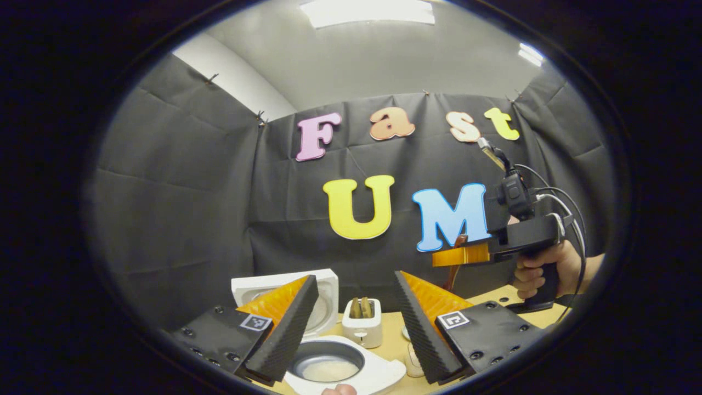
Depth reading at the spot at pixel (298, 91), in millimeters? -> 1830 mm
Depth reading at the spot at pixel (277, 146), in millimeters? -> 1006 mm
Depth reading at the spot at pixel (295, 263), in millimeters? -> 812 mm
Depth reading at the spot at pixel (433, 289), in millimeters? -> 104 mm
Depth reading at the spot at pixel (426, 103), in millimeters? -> 830 mm
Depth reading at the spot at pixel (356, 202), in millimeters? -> 825 mm
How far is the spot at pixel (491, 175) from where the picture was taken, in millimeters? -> 660 mm
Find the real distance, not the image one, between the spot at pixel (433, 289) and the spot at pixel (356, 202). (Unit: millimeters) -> 725 mm
